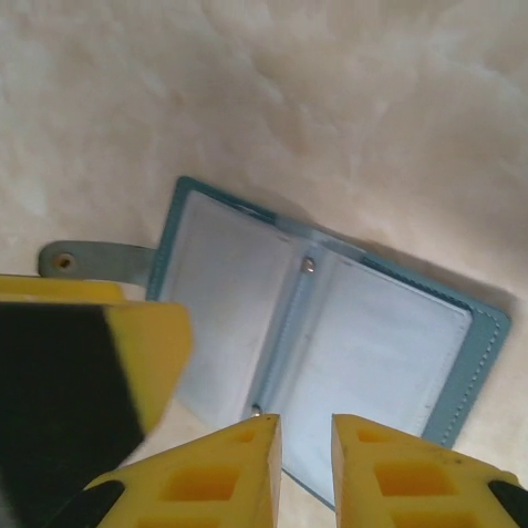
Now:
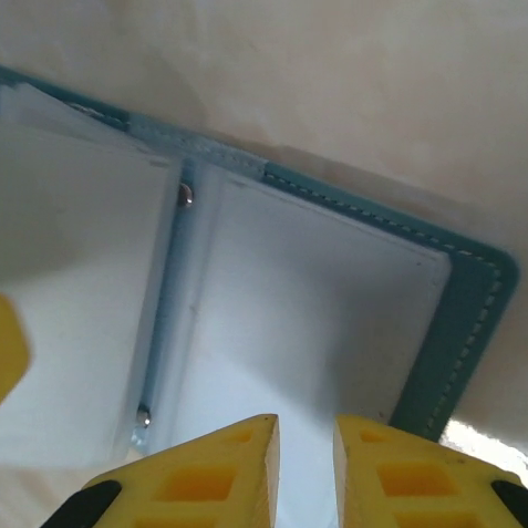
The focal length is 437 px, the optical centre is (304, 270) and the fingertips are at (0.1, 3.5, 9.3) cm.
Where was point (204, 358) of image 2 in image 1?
[312, 369]
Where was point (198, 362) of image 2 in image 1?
[308, 372]
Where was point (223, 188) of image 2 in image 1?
[336, 265]
